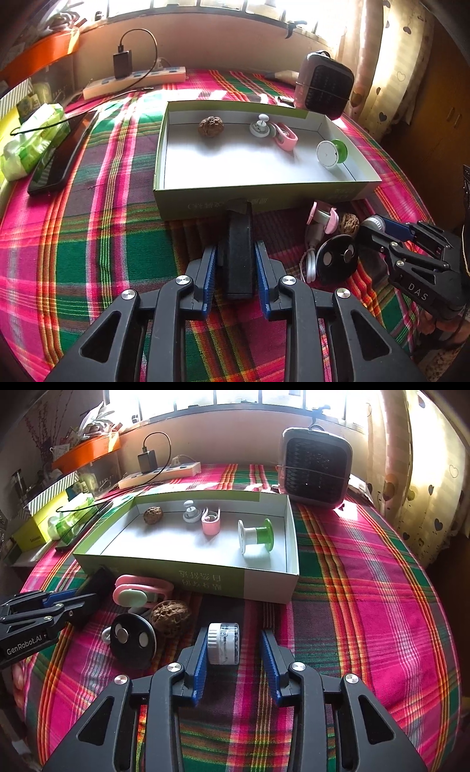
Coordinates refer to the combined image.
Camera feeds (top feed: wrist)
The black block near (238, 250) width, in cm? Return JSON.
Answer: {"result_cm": 2.3}
